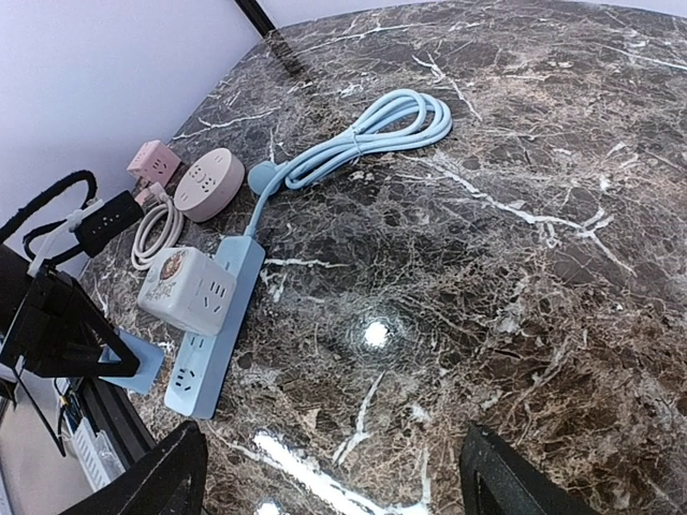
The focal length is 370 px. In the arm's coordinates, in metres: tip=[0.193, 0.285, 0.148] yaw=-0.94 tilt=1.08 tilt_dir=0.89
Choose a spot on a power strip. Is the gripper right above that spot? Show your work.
Power strip: at (194, 388)
Spot straight below the gripper: (436, 454)
Offset right in the picture ≈ -0.188 m
Offset up in the picture ≈ 0.054 m
Picture right, in the arm's axes = (cos(yaw), sin(yaw)) = (cos(-0.94), sin(-0.94)) = (0.590, -0.808)
Picture up, in the arm's axes = (-sin(yaw), cos(yaw)) = (0.808, 0.590)
Move = offset right * picture right + offset up * picture up = -0.188 * (0.590, -0.808) + 0.054 * (0.808, 0.590) = (-0.067, 0.184) m
Target = tip + move = (0.193, 0.285) + (-0.067, 0.184) = (0.126, 0.469) m
Length of the move = sqrt((-0.067)^2 + 0.184^2) = 0.196 m
Lined up (within 0.02 m)? 0.196 >= 0.02, so no
